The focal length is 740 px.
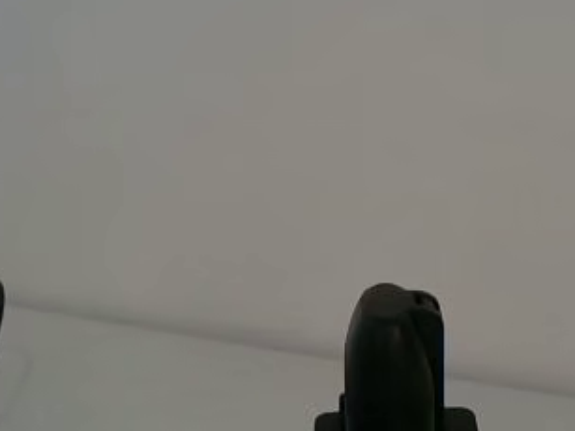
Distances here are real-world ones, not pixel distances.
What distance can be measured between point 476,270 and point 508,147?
91 mm

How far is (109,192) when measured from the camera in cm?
58.0

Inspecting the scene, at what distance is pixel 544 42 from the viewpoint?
1.437 feet

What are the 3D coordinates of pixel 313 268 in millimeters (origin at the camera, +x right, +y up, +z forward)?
(20, -40, 544)

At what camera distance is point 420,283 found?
0.519 meters

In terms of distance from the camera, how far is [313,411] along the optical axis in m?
0.466

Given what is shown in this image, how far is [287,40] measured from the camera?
491 mm

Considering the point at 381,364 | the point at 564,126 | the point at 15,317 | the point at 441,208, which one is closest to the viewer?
the point at 381,364

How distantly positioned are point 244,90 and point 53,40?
0.145m

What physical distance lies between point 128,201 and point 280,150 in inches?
5.22

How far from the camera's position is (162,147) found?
550 mm

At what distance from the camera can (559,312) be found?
49.4 centimetres

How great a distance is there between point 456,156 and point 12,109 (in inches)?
13.11

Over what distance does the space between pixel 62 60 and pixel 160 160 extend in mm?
96

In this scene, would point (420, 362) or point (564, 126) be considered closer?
point (420, 362)

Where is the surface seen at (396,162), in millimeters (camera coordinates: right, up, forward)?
(73, 35, 495)

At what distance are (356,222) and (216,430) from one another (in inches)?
6.82

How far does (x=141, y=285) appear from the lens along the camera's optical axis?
60.2 centimetres

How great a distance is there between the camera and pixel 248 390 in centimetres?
49.0

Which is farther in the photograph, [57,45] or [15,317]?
[15,317]

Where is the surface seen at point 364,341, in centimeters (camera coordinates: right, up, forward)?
(1.5, -2.5, 14.5)

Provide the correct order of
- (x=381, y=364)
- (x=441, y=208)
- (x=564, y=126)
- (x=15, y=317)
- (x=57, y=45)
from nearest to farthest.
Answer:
(x=381, y=364), (x=564, y=126), (x=441, y=208), (x=57, y=45), (x=15, y=317)

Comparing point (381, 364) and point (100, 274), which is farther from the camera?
point (100, 274)
